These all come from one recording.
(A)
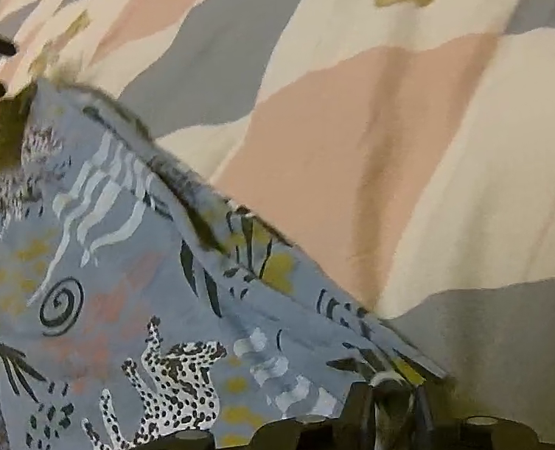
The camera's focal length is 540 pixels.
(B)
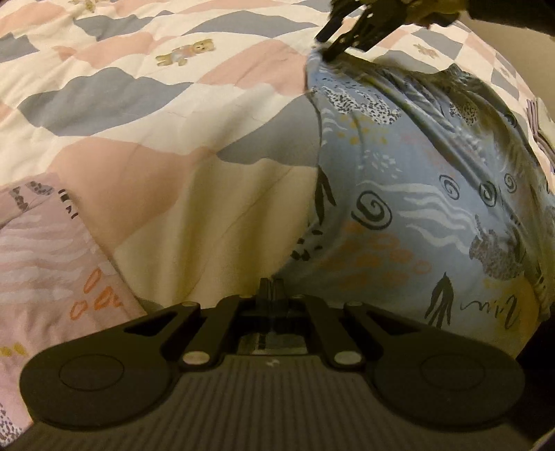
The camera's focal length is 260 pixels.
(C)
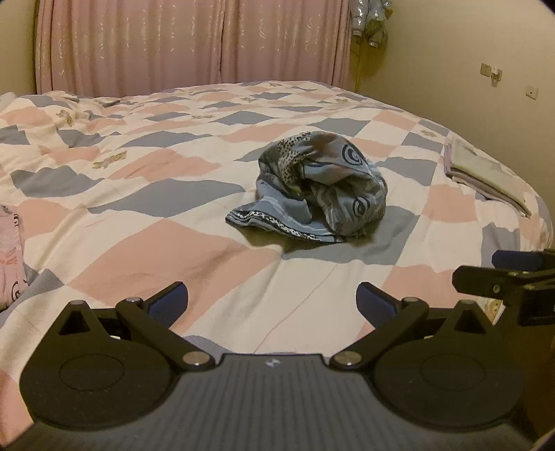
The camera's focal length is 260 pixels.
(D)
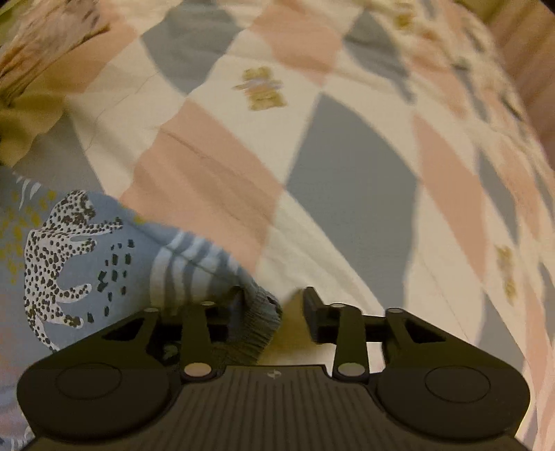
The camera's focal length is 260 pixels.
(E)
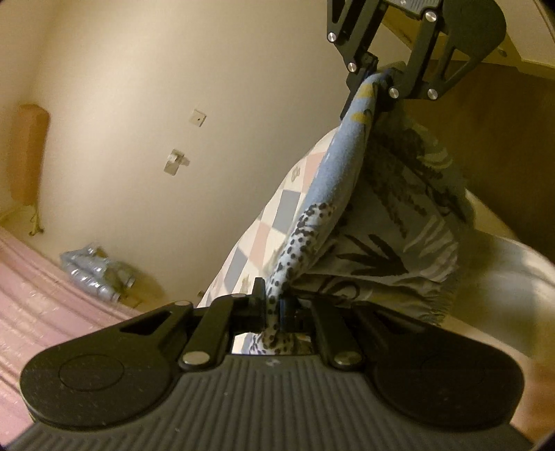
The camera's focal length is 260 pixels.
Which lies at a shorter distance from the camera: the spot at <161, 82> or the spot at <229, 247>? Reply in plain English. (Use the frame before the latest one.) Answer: Looks like the spot at <229, 247>.
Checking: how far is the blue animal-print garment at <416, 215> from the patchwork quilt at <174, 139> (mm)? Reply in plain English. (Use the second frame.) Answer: 216 mm
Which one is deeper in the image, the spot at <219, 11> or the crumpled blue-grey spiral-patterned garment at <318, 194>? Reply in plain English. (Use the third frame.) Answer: That would be the spot at <219, 11>.
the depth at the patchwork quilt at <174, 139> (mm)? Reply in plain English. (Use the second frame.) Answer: 200 mm from the camera.
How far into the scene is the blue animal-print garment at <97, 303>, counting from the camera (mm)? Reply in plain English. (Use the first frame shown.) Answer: That's 275 mm.
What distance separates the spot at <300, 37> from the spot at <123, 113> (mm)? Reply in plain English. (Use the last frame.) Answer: Roughly 1371 mm in a straight line.
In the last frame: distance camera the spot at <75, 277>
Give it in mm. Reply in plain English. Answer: Looks like 1728 mm.
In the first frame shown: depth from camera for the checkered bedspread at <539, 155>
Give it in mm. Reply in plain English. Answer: Depth: 185 mm.
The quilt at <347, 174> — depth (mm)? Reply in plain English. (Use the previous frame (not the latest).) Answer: I'd say 205 mm.
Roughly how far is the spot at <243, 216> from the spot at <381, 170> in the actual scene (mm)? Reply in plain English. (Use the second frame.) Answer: Looks like 122 mm.
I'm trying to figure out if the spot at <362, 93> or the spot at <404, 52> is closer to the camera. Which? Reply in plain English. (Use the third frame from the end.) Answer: It looks like the spot at <404, 52> is nearer.
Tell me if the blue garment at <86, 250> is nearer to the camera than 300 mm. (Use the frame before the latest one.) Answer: yes
